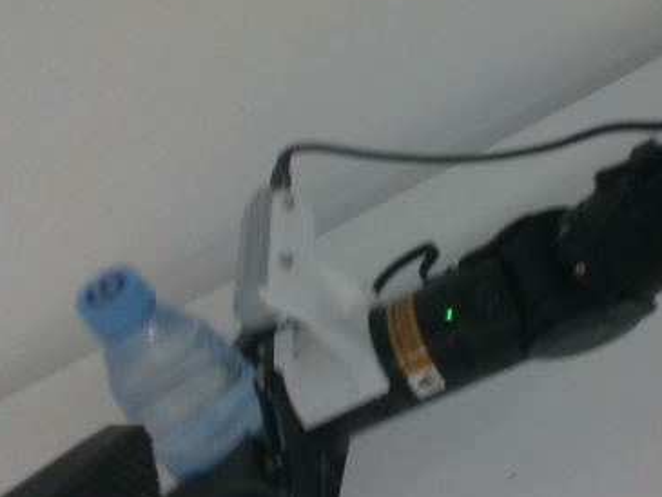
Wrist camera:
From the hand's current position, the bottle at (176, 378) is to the left.
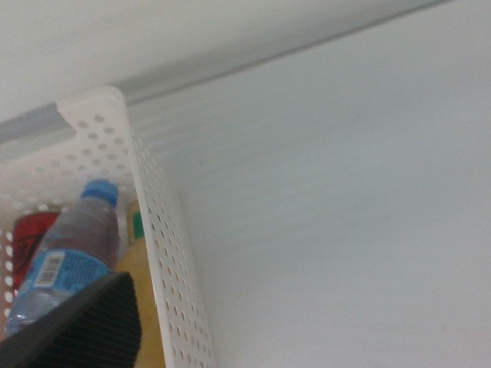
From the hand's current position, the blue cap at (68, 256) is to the left.
